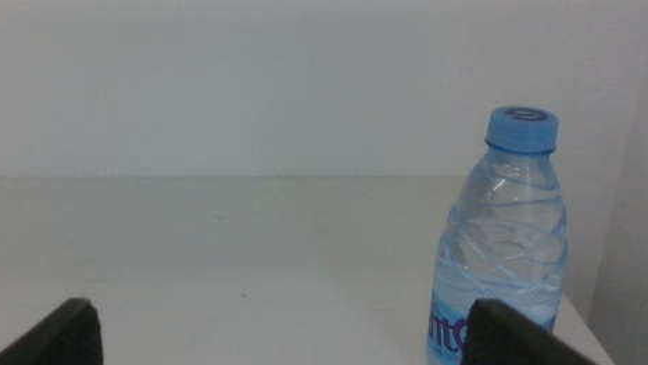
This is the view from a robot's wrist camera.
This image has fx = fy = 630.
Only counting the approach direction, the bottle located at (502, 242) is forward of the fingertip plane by 18 cm.
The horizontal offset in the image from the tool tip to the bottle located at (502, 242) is 12 cm to the right.
